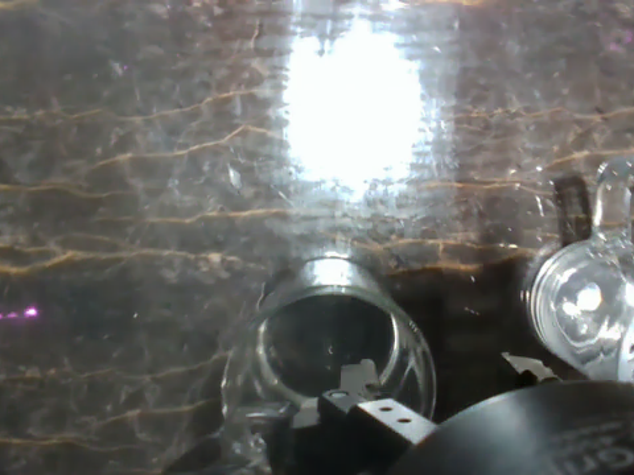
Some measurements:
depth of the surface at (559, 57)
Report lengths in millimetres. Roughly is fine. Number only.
334
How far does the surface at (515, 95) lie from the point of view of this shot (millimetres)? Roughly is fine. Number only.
336
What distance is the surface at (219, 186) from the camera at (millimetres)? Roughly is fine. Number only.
342
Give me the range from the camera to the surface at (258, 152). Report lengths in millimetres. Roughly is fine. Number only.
340
